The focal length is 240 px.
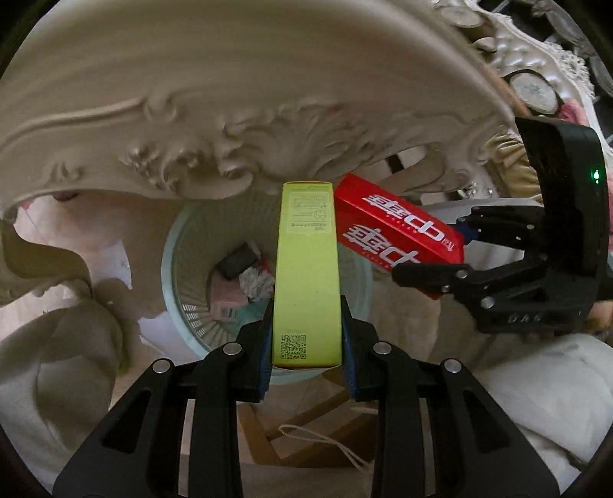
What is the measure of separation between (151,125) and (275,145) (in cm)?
9.3

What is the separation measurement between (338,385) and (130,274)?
50.2cm

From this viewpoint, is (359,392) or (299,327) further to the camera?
(299,327)

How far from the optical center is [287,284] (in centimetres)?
9.9

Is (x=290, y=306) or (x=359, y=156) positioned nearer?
(x=290, y=306)

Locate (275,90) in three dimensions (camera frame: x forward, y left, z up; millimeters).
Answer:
(114, 18, 92)

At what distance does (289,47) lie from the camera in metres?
0.087

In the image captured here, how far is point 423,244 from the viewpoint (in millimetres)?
133

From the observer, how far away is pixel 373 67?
0.368 feet

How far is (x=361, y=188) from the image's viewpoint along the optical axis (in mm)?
160

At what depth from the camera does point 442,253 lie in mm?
132

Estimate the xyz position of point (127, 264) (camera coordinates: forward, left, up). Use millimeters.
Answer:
(382, 370, -33)

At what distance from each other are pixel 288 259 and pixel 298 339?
0.036 m

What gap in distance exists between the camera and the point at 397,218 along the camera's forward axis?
14.5cm

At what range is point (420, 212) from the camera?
0.155 m

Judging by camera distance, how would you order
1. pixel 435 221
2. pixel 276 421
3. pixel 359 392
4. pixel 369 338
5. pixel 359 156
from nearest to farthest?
pixel 359 392
pixel 369 338
pixel 435 221
pixel 359 156
pixel 276 421

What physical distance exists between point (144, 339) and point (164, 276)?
0.266 m
